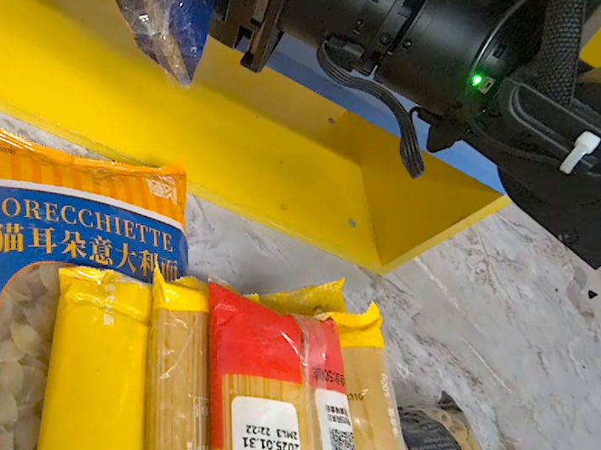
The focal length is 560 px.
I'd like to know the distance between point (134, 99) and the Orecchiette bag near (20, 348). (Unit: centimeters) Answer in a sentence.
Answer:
Going straight from point (134, 99) to the Orecchiette bag near (20, 348) covers 25.3 cm.
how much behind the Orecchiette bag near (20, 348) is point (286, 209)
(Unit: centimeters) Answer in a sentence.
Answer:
Subtracting the depth of the Orecchiette bag near (20, 348) from that of point (286, 209) gives 26.6 cm.
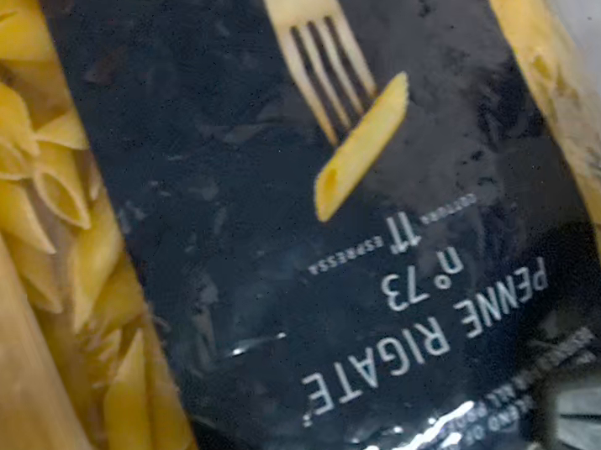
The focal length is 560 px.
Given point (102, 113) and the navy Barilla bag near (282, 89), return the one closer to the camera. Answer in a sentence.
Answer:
From the camera's viewpoint, the closer of point (102, 113) and the navy Barilla bag near (282, 89) is point (102, 113).
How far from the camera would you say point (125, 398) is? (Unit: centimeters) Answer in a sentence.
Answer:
Along the camera's viewing axis, point (125, 398) is 10.6 cm out.
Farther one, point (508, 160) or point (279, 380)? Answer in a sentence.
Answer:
Measured from the camera, the farther of point (508, 160) and point (279, 380) is point (508, 160).
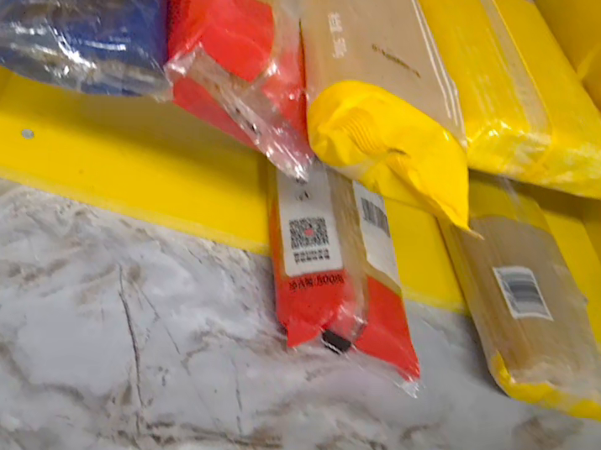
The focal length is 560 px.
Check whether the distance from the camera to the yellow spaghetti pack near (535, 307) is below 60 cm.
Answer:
yes
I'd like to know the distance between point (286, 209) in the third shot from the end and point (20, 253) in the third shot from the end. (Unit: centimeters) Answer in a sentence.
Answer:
The estimated distance from point (20, 253) in the third shot from the end to point (286, 209) in the third shot from the end is 29.1 cm.
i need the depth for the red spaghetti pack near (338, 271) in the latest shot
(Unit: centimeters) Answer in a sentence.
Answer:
Judging by eye, the red spaghetti pack near (338, 271) in the latest shot is 36.6 cm from the camera.
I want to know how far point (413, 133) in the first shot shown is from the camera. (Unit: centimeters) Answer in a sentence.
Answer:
Measured from the camera, point (413, 133) in the first shot shown is 33.3 cm away.
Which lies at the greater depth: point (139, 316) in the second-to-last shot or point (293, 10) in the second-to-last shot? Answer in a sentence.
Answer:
Between point (293, 10) in the second-to-last shot and point (139, 316) in the second-to-last shot, the one that lies farther from the camera is point (293, 10) in the second-to-last shot.
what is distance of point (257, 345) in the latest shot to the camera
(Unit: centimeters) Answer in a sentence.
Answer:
Seen from the camera, point (257, 345) in the latest shot lies at a depth of 36.4 cm.
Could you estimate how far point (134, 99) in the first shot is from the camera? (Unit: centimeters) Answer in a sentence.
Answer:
Along the camera's viewing axis, point (134, 99) in the first shot is 46.0 cm out.
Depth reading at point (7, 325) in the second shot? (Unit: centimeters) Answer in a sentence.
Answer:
Measured from the camera, point (7, 325) in the second shot is 9.1 cm away.
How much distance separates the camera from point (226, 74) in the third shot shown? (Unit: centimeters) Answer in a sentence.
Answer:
Point (226, 74) in the third shot shown has a depth from the camera of 23.7 cm.
